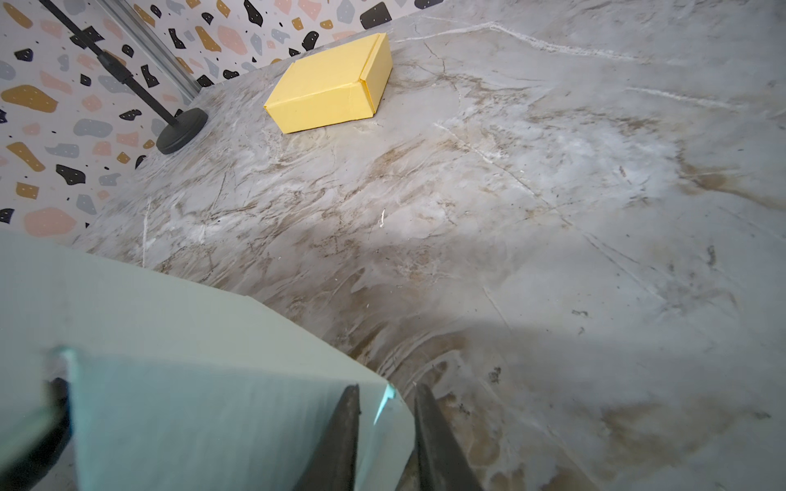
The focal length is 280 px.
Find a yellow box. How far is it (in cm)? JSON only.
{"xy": [328, 89], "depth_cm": 32.6}
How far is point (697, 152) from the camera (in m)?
0.177
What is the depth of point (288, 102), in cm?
35.2
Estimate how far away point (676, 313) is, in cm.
14.1
